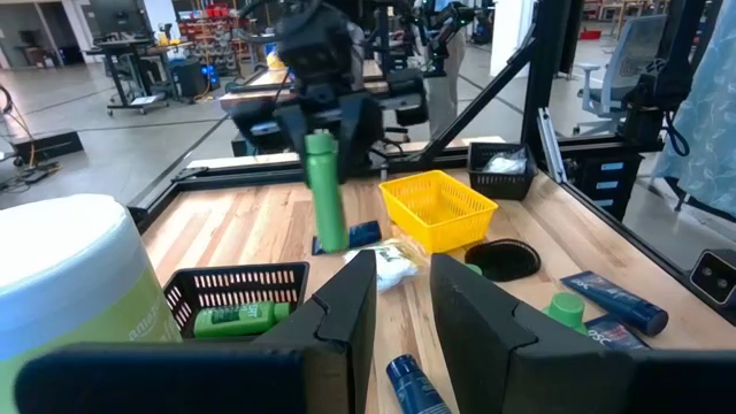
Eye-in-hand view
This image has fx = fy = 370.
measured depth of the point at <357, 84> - 14 in.
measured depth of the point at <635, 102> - 31 in.
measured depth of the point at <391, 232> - 24 in.
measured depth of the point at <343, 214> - 14 in.
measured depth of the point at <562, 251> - 21 in.
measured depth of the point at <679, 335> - 15 in.
